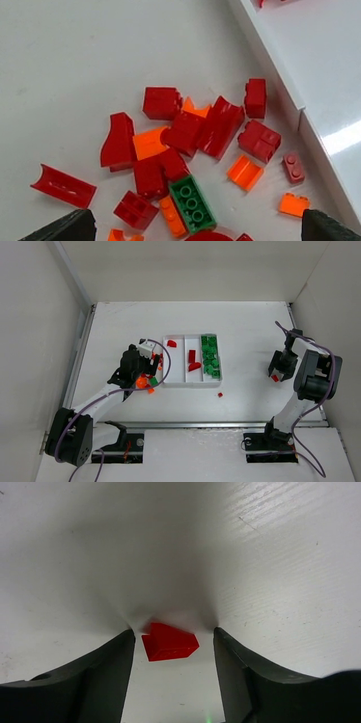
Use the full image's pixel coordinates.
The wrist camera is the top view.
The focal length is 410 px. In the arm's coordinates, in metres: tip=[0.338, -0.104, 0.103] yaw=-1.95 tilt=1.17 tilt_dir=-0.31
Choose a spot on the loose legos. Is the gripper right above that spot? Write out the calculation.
Loose legos: pixel (186, 153)
Where the gripper would land: (216, 235)
Error right in the image: about -0.022 m
Error up in the image: about 0.053 m
Image right, in the arm's axes = (cos(yaw), sin(yaw)) = (cos(-1.95), sin(-1.95)) = (-0.370, -0.929)
Image up, in the arm's axes = (-sin(yaw), cos(yaw)) = (0.929, -0.370)
Move = error right * image right + error up * image up = -0.022 * (-0.370, -0.929) + 0.053 * (0.929, -0.370) = (0.057, 0.001) m
Target = tip + move = (0.338, -0.104) + (0.057, 0.001) = (0.395, -0.103) m
Length of the move = sqrt(0.057^2 + 0.001^2) = 0.057 m
Lined up (within 0.02 m)? 0.057 >= 0.02, so no
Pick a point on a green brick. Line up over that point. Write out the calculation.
Green brick: pixel (192, 202)
Where the gripper would land: (216, 235)
Error right in the image: about -0.019 m
Error up in the image: about 0.024 m
Image right, in the arm's axes = (cos(yaw), sin(yaw)) = (cos(-1.95), sin(-1.95)) = (-0.370, -0.929)
Image up, in the arm's axes = (-sin(yaw), cos(yaw)) = (0.929, -0.370)
Move = error right * image right + error up * image up = -0.019 * (-0.370, -0.929) + 0.024 * (0.929, -0.370) = (0.029, 0.009) m
Target = tip + move = (0.338, -0.104) + (0.029, 0.009) = (0.367, -0.095) m
Length of the move = sqrt(0.029^2 + 0.009^2) = 0.030 m
Lined up to begin with (within 0.02 m)? 0.030 >= 0.02, so no
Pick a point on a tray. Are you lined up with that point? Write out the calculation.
Tray: pixel (289, 108)
Where the gripper would land: (216, 235)
Error right in the image: about 0.039 m
Error up in the image: about 0.069 m
Image right, in the arm's axes = (cos(yaw), sin(yaw)) = (cos(-1.95), sin(-1.95)) = (-0.370, -0.929)
Image up, in the arm's axes = (-sin(yaw), cos(yaw)) = (0.929, -0.370)
Move = error right * image right + error up * image up = 0.039 * (-0.370, -0.929) + 0.069 * (0.929, -0.370) = (0.050, -0.062) m
Target = tip + move = (0.338, -0.104) + (0.050, -0.062) = (0.388, -0.166) m
Length of the move = sqrt(0.050^2 + (-0.062)^2) = 0.080 m
Lined up (within 0.02 m)? 0.080 >= 0.02, so no
